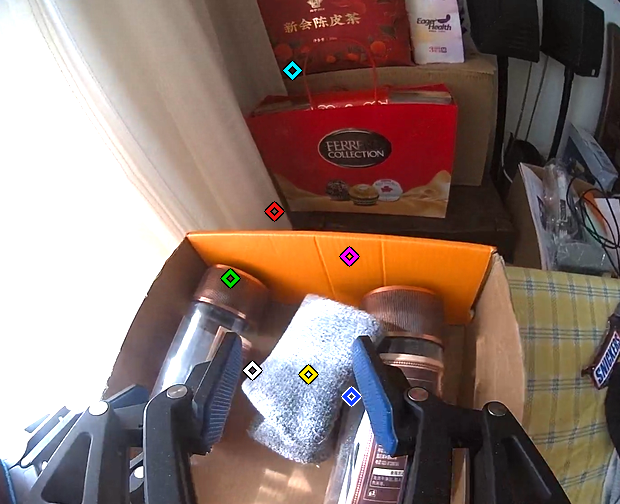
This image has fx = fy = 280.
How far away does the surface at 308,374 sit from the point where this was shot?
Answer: 153 mm.
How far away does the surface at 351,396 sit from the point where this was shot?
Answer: 143 mm.
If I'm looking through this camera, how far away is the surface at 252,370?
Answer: 224 mm.
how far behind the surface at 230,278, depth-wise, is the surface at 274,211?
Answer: 203 mm.
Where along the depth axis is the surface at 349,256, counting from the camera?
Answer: 180 mm.
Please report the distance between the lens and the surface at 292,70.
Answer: 400 mm.
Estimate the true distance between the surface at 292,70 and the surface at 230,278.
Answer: 381 mm.
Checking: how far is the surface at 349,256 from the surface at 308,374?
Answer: 79 mm.
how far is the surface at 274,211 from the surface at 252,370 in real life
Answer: 255 mm.
